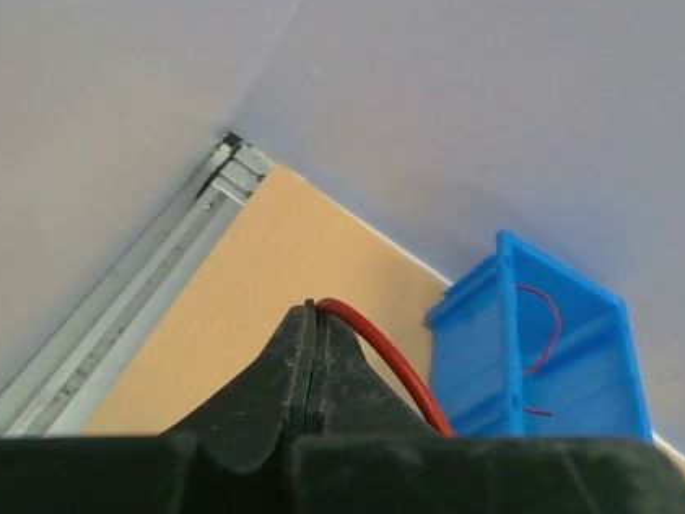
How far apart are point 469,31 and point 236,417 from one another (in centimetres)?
47.3

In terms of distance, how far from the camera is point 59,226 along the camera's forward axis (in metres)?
0.304

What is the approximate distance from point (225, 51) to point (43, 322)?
20.2cm

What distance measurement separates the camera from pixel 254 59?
50.8 cm

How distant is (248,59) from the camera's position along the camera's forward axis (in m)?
0.481

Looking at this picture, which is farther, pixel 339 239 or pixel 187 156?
pixel 339 239

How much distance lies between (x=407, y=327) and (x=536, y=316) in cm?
12.7

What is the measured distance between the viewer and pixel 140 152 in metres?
0.362

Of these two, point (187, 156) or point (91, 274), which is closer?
point (91, 274)

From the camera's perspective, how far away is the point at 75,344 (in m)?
0.436

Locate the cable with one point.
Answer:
(397, 363)

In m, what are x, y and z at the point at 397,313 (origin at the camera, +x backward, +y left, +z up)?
(-0.594, -0.051, -0.052)

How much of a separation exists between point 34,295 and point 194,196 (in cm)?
24.5

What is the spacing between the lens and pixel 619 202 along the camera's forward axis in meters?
0.551

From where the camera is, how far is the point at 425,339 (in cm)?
59.4

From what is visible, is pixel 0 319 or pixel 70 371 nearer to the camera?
pixel 0 319

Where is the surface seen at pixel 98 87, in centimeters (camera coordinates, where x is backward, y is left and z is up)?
(-24.3, 9.4, 6.5)

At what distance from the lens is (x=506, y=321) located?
1.599 feet
